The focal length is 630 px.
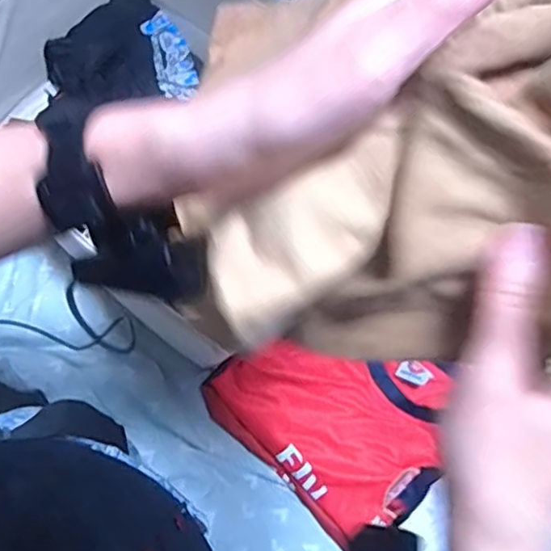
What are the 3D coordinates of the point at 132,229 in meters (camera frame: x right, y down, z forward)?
(-0.068, -0.022, 0.293)

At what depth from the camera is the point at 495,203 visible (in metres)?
0.243

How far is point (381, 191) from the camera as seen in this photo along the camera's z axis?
252 millimetres

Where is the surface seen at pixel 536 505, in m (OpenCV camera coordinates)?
(0.085, 0.076, 0.229)

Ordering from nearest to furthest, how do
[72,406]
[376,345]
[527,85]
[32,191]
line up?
[527,85], [32,191], [376,345], [72,406]

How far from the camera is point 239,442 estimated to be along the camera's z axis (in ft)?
2.755

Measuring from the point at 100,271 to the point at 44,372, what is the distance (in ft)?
1.824

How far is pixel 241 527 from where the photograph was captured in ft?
2.700

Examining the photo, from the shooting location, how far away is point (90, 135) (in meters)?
0.259

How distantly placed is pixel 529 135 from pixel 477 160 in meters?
0.019

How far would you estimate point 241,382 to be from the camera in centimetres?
84.0

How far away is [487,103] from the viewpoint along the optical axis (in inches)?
8.59

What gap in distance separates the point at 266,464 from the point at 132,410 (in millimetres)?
189

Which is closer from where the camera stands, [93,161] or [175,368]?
[93,161]

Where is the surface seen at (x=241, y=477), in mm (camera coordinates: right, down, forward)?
(-48, 264, 847)

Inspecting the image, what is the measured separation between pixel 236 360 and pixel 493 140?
0.659 m

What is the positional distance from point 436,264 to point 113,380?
2.125 ft

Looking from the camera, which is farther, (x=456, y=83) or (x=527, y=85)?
(x=527, y=85)

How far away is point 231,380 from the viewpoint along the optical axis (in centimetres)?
84.4

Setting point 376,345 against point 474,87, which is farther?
point 376,345

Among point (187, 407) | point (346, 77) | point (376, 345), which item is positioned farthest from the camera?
point (187, 407)

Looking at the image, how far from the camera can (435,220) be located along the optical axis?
0.811ft
